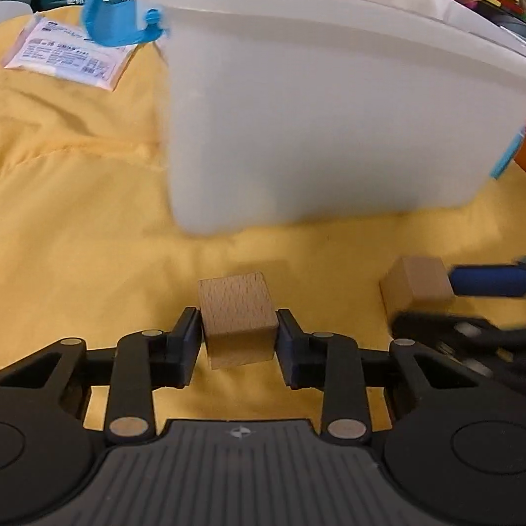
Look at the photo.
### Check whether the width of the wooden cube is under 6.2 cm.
yes

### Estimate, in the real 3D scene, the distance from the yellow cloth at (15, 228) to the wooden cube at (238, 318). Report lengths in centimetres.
13.8

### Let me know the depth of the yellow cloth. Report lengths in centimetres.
18.2

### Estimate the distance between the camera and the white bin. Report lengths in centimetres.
16.1

